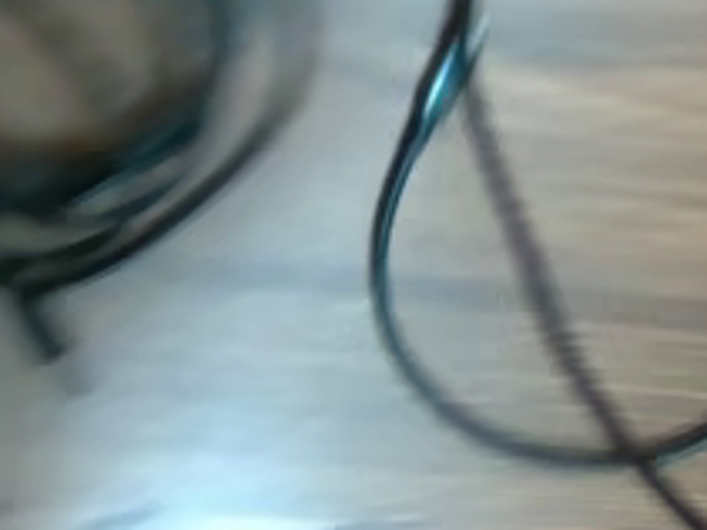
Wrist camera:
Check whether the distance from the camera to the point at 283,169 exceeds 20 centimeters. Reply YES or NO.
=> YES.
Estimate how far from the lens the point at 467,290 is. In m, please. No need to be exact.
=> About 0.35 meters.
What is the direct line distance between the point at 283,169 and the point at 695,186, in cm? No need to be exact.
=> About 13 centimeters.
